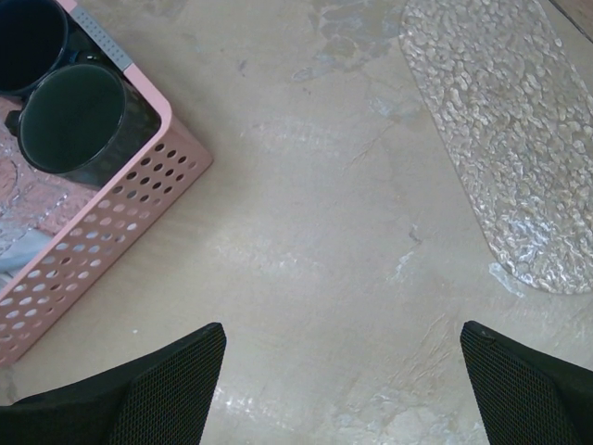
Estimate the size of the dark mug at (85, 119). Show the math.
Physical size: about 9.0 cm
Opposite edges: (37, 168), (125, 80)
Apparent size = sqrt((125 - 37)^2 + (168 - 80)^2) = 124 px
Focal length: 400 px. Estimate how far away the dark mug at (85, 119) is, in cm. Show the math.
Depth = focal length * physical size / apparent size = 400 * 9.0 / 124 = 29.0 cm
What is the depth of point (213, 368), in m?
0.13
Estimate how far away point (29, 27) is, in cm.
33.9
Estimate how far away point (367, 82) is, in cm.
35.1
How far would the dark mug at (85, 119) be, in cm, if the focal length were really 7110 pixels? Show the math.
Depth = focal length * physical size / apparent size = 7110 * 9.0 / 124 = 516.0 cm
